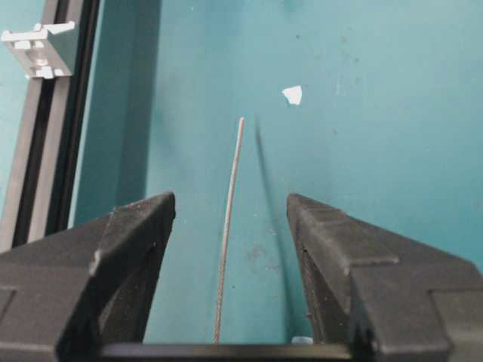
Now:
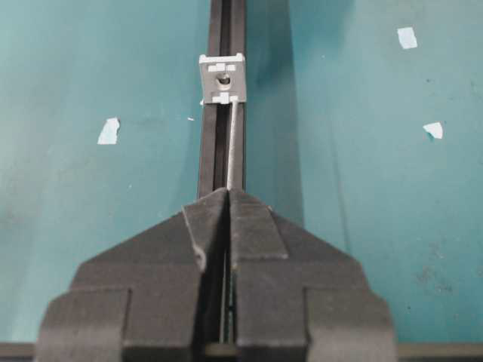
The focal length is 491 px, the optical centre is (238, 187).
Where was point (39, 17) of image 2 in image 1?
out of view
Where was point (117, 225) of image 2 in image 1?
out of view
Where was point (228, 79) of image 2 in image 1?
[41, 55]
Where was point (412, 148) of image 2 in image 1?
[267, 115]
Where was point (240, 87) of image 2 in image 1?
[58, 63]
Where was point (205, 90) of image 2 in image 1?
[24, 65]
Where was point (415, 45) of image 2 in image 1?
out of view
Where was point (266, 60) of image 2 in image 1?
[131, 12]
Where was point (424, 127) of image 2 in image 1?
[283, 91]
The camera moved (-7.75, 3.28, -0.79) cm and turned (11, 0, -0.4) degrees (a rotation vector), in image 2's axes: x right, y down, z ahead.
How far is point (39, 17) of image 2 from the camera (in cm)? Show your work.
Match in image 1: out of view, so can't triangulate
Depth ≈ 33.6 cm
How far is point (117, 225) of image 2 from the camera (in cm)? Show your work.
Match in image 1: out of view, so can't triangulate
Depth ≈ 24.6 cm
